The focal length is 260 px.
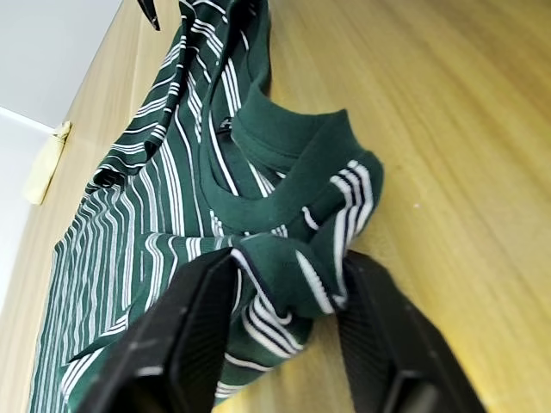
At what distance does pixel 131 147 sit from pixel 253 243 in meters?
0.252

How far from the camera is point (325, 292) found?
74 millimetres

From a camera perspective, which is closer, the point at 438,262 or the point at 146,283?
the point at 438,262

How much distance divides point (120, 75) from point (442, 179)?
55.5cm

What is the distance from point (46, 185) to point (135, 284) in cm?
60.3

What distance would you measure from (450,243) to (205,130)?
165 millimetres

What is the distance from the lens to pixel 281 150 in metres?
0.129

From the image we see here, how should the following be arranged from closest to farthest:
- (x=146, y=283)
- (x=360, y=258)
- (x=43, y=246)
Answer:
(x=360, y=258)
(x=146, y=283)
(x=43, y=246)

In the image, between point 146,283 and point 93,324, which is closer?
point 146,283

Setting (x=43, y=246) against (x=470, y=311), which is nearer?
(x=470, y=311)

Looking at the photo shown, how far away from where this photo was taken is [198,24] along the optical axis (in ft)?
0.781

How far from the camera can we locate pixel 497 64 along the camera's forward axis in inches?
3.76

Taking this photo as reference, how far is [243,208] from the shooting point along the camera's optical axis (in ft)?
0.459

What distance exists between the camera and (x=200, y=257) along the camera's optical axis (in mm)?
82

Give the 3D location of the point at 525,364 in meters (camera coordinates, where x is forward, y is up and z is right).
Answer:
(0.073, -0.040, 0.070)

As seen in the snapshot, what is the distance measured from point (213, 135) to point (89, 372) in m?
0.174

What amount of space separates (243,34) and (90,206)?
0.270m

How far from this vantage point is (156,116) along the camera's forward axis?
253 mm

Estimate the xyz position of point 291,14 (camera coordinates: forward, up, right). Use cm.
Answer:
(18.2, 14.6, 0.8)

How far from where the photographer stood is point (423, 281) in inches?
3.64

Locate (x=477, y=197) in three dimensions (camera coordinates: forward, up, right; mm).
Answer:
(90, 9, 68)

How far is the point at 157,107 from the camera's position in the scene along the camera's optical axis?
10.02 inches

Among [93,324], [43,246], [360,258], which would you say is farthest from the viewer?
[43,246]
